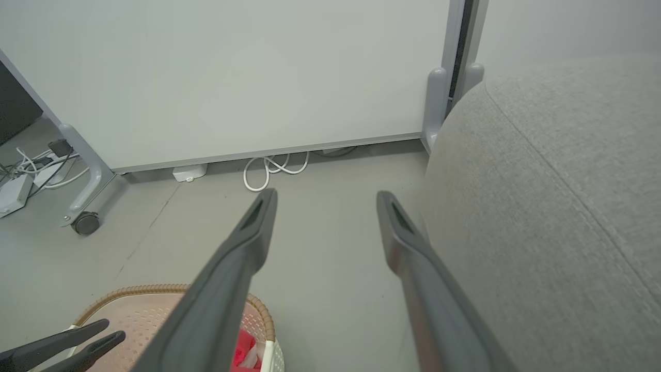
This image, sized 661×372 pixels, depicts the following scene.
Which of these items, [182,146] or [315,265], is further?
[182,146]

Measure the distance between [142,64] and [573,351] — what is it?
0.769 metres

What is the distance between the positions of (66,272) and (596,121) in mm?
978

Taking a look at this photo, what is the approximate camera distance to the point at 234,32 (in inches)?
19.74

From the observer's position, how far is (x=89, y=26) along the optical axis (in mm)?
486

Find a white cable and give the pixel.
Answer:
(268, 170)

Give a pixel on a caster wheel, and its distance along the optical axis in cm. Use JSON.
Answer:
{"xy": [85, 223], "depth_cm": 65.7}

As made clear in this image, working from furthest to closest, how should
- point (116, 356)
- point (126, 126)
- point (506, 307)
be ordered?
point (126, 126)
point (116, 356)
point (506, 307)

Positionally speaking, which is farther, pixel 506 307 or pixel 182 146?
pixel 182 146

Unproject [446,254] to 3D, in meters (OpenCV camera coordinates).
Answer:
(0.144, 0.086, 0.303)

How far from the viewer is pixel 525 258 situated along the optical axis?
17.0cm

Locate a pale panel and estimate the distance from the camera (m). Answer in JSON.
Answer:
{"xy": [232, 77], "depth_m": 0.564}

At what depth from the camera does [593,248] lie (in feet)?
0.441

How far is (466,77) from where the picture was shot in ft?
1.835

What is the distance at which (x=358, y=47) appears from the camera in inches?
20.48

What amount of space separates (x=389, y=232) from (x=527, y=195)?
0.526ft

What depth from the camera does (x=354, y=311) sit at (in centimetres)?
44.1

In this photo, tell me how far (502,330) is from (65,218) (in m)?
0.929

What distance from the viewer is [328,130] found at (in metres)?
0.659

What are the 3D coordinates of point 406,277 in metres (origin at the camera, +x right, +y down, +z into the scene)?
(0.023, 0.028, 0.073)
